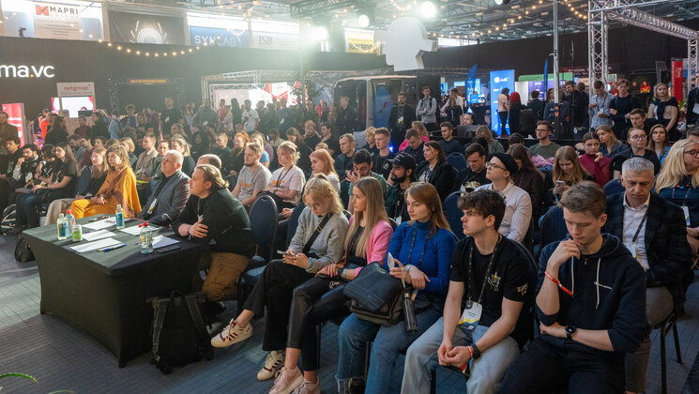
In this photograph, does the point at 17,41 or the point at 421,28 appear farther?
the point at 17,41

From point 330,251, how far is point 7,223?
621 centimetres

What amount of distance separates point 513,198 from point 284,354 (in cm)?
191

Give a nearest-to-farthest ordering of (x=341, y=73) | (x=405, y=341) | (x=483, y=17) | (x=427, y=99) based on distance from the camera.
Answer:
(x=405, y=341) → (x=427, y=99) → (x=341, y=73) → (x=483, y=17)

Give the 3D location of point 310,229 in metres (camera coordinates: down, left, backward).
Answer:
(0.23, 0.27, -3.52)

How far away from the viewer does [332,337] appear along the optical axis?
3.85 meters

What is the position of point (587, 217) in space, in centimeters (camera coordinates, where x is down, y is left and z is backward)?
(8, -100, -212)

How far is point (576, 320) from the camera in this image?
2207mm

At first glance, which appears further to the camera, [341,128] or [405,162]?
[341,128]

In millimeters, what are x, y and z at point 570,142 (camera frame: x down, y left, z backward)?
(-720, -2905, -6648)

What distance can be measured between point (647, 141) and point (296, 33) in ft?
68.1

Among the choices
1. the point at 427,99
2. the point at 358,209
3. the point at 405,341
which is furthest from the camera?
the point at 427,99

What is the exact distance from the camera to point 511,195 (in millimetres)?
3613

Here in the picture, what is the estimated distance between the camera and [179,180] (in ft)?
15.9

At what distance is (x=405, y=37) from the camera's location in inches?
167

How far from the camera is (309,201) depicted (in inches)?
134

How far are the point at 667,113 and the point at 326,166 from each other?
230 inches

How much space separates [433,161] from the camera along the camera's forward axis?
5.01m

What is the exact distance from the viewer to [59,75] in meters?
14.3

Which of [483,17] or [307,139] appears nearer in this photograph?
[307,139]

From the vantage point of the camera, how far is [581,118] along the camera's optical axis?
10.6 metres

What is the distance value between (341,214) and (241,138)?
14.1ft

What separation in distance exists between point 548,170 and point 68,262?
427 cm
